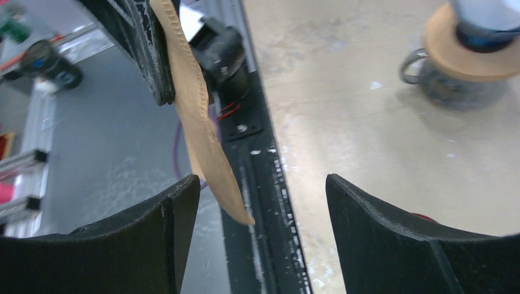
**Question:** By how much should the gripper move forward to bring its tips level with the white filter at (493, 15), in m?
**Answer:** About 0.163 m.

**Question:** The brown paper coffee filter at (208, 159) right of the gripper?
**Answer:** Nope.

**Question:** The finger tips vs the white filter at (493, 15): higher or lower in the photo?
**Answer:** The finger tips are lower in the photo.

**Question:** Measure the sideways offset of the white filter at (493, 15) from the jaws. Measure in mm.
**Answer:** Close to 208 mm to the right.

